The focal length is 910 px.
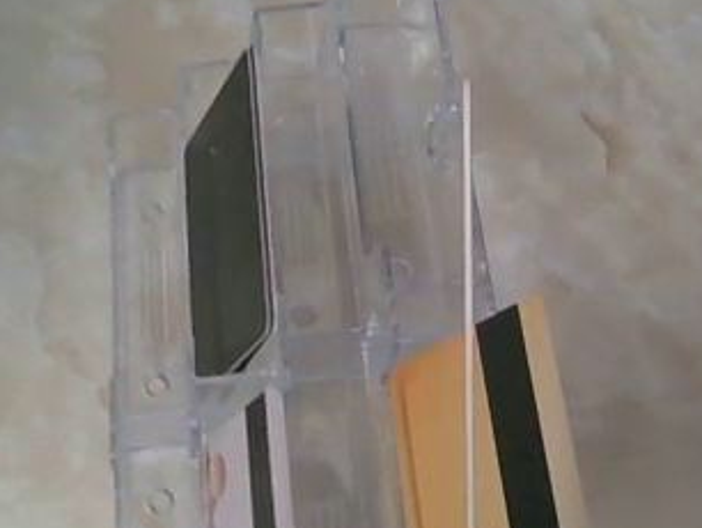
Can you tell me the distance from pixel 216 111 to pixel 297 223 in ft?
0.204

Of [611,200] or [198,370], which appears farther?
[611,200]

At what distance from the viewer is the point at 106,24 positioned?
0.354 m

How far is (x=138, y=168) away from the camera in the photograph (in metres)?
0.326

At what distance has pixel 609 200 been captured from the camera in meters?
0.321

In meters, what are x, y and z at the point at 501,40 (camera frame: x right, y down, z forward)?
(0.059, -0.086, 0.353)

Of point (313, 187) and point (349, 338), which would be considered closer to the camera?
point (349, 338)

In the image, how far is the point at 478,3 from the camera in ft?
1.184

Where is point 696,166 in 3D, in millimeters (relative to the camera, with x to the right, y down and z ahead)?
(129, -37, 328)

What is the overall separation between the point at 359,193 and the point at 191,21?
15.3 cm

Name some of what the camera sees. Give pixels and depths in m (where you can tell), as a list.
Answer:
- thin white card [471,366]
- yellow-orange card [437,480]: 0.188 m
- clear tray [147,480]
- black card [221,228]: 0.257 m

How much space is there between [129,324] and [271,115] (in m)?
0.092

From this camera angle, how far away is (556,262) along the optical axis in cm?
30.9

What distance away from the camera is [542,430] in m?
0.174

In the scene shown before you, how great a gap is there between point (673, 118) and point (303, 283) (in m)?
0.185

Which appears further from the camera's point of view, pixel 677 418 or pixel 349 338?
pixel 677 418

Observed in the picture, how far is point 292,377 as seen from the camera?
0.709ft

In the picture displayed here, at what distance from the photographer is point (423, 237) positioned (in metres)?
0.239
